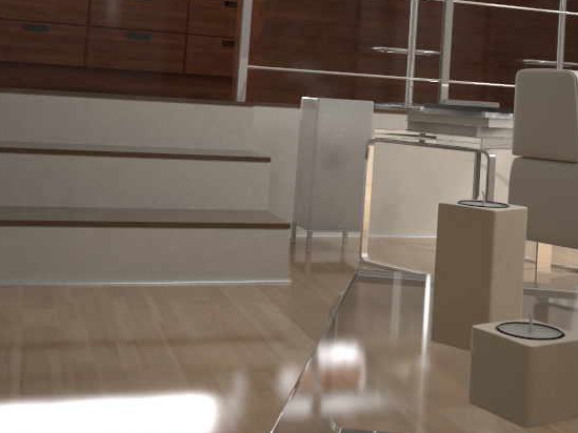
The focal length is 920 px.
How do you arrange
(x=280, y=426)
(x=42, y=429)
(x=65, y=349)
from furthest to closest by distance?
1. (x=65, y=349)
2. (x=42, y=429)
3. (x=280, y=426)

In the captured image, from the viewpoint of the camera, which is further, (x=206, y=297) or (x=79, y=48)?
(x=79, y=48)

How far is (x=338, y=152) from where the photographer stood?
2.90m

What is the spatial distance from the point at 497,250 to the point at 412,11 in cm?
341

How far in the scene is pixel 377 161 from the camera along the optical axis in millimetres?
3274

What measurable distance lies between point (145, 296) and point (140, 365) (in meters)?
0.53

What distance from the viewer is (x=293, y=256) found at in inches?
111

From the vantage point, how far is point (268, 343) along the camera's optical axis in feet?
6.14

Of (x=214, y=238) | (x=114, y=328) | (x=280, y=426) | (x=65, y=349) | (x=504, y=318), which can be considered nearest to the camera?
(x=280, y=426)

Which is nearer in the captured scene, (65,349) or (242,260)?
(65,349)

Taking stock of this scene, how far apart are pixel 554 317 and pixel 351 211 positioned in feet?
6.17

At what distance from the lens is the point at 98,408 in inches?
58.1

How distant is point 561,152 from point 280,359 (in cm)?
77

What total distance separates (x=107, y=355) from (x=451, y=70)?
330 centimetres

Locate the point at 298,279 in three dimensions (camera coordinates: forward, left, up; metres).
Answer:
(2.50, -0.03, -0.16)

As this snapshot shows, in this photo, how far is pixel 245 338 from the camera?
190 centimetres

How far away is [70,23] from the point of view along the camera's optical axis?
5.77 m

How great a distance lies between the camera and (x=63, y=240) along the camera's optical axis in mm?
2291

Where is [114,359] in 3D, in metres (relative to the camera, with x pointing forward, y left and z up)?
(1.72, 0.30, -0.24)

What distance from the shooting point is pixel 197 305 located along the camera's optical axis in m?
2.16

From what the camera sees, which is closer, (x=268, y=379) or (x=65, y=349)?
(x=268, y=379)

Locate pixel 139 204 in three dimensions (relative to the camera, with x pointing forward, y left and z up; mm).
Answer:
(2576, 402, 38)

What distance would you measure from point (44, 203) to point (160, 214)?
31 cm
